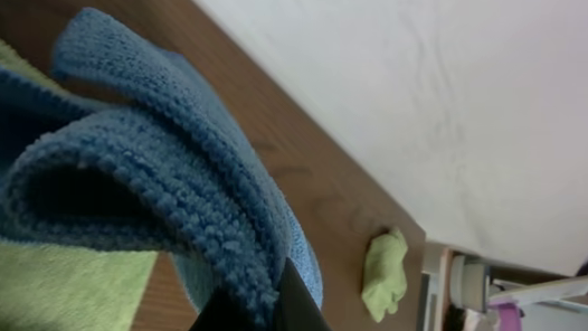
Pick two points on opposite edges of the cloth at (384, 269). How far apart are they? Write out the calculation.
Physical span ~ 15.8 cm
Opposite edges: (383, 319), (385, 234)
Apparent span = sqrt((385 - 383)**2 + (319 - 234)**2) = 85 px
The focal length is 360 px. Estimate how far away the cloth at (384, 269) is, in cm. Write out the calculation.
Depth = focal length * physical span / apparent span = 360 * 15.8 / 85 = 66.9 cm
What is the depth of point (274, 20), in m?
0.356
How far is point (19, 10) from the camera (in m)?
0.205
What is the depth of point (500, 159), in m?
0.540
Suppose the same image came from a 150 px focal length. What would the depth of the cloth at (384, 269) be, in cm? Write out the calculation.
Depth = focal length * physical span / apparent span = 150 * 15.8 / 85 = 27.9 cm
